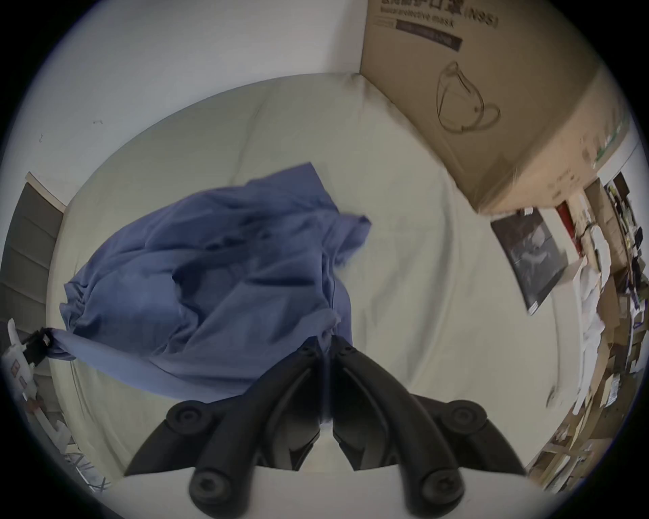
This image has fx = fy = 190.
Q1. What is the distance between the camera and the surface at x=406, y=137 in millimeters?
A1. 270 mm

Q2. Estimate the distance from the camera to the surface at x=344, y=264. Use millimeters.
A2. 190 mm

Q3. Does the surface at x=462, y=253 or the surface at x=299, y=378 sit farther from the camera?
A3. the surface at x=462, y=253

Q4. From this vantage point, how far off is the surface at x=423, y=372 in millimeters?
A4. 153 mm

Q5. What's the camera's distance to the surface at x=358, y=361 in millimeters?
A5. 77 mm

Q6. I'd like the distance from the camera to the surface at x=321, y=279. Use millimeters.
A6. 176 mm

